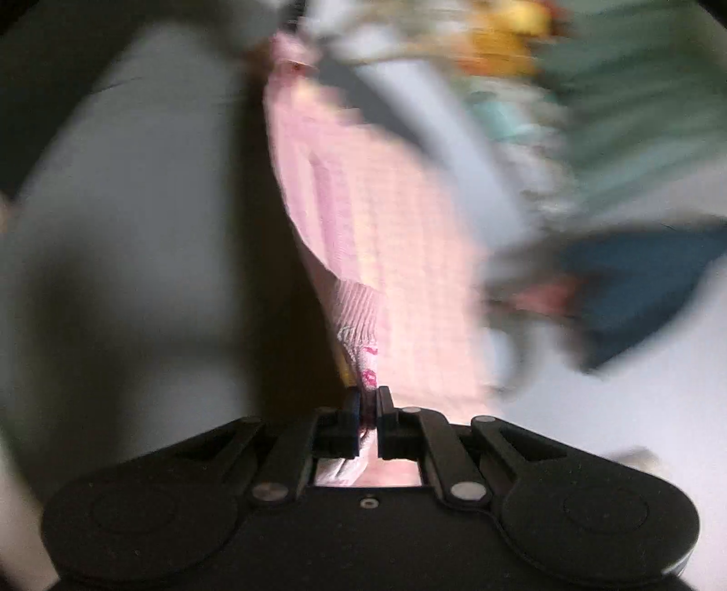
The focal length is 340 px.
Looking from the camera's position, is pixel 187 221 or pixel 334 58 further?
pixel 334 58

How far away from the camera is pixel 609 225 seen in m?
1.228

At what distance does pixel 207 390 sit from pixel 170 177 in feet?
0.550

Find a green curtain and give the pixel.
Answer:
[645, 105]

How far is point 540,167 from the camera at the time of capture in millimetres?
1110

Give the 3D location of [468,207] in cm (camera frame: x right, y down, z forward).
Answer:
(36.5, -38.8, 115.8)

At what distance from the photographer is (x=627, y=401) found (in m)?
1.179

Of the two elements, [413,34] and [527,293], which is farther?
[527,293]

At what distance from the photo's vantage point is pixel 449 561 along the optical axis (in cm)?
3.9

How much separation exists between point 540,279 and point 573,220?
0.435m

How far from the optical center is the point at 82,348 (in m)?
0.145

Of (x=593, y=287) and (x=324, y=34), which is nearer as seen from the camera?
(x=324, y=34)

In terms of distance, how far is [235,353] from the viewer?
0.235 m

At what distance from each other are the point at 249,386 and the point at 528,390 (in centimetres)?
161.1

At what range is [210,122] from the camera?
26.5 centimetres

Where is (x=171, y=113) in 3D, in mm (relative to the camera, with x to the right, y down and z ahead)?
(-178, -182, 229)

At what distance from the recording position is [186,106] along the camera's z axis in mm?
243

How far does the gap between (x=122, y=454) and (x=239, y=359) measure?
0.369ft

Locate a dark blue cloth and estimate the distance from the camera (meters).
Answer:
(645,273), 0.924 meters
